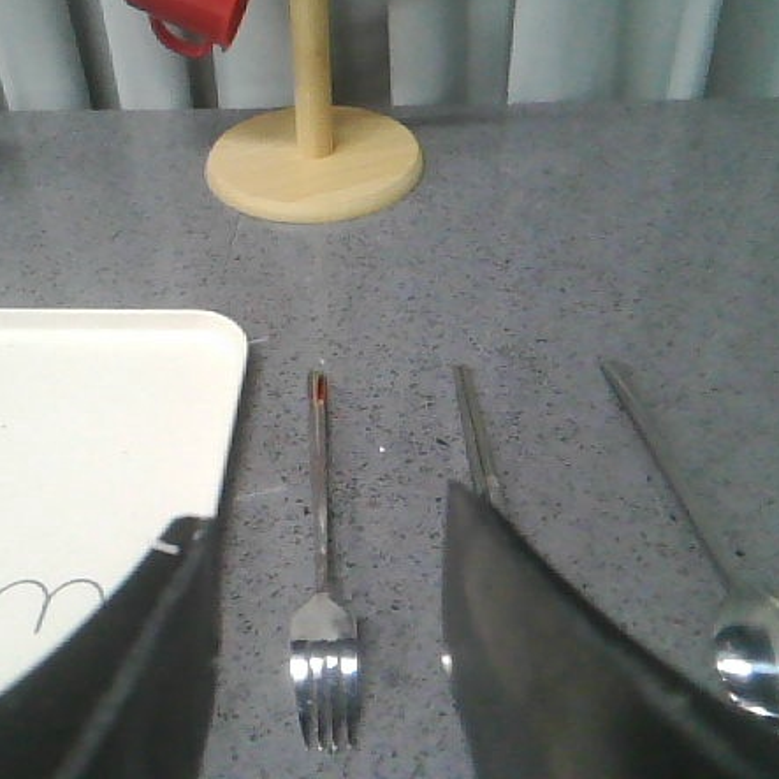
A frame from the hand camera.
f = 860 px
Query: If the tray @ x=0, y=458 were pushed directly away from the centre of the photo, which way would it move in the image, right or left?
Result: left
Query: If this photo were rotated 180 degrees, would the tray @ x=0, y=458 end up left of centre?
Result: no
